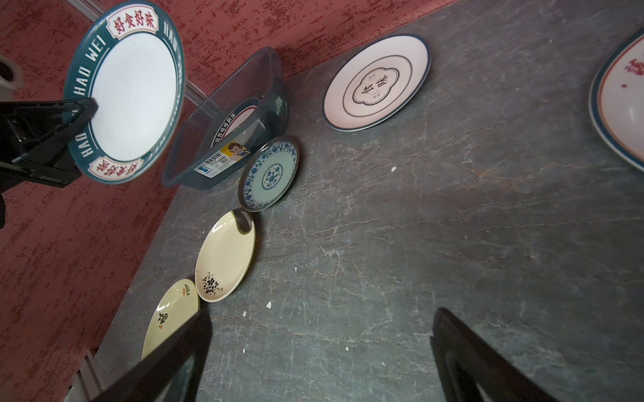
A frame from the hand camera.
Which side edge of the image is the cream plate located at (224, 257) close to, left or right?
Left
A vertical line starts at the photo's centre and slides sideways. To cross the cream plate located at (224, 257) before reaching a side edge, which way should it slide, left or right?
Left
